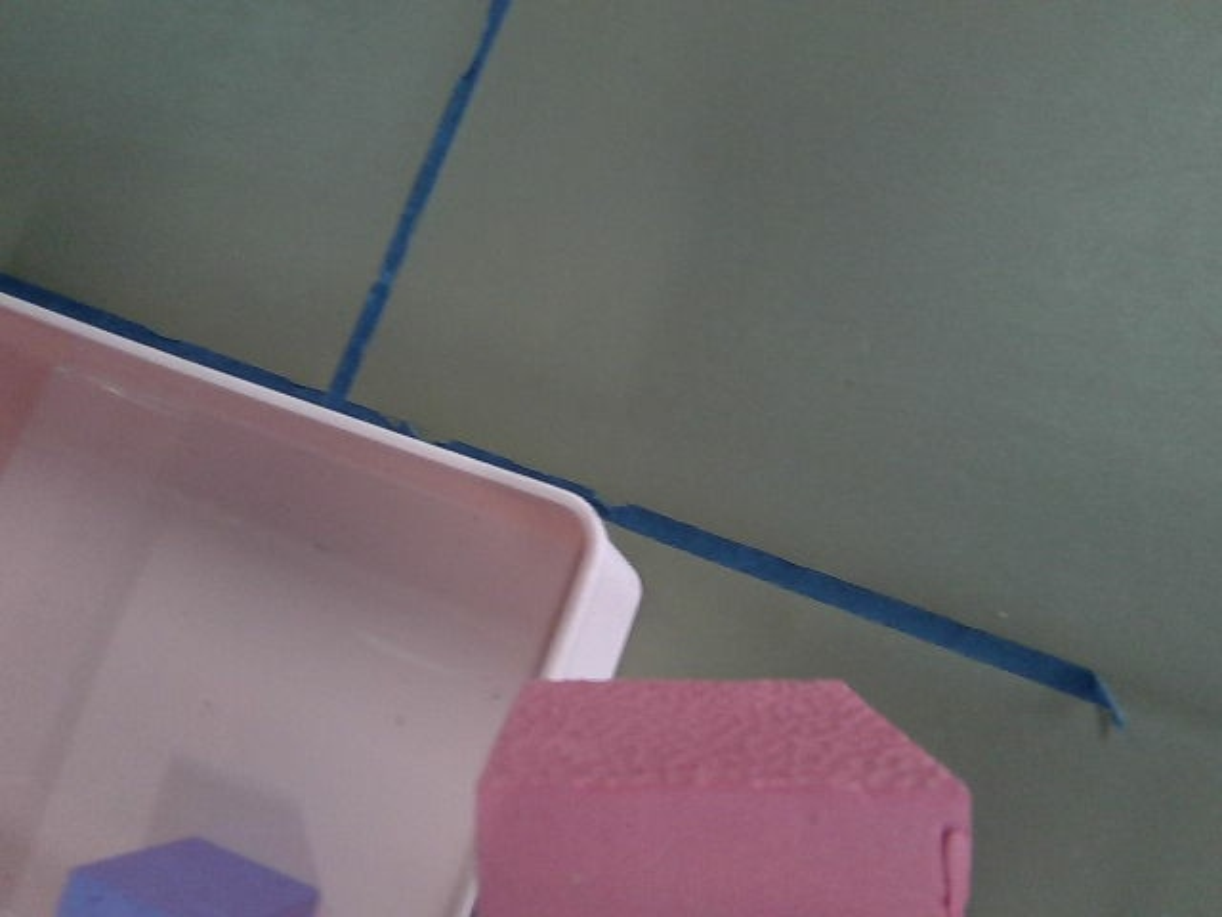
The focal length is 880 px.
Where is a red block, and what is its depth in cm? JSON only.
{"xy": [726, 805], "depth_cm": 7.5}
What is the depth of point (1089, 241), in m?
0.321
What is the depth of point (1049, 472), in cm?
30.8
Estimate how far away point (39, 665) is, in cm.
38.1
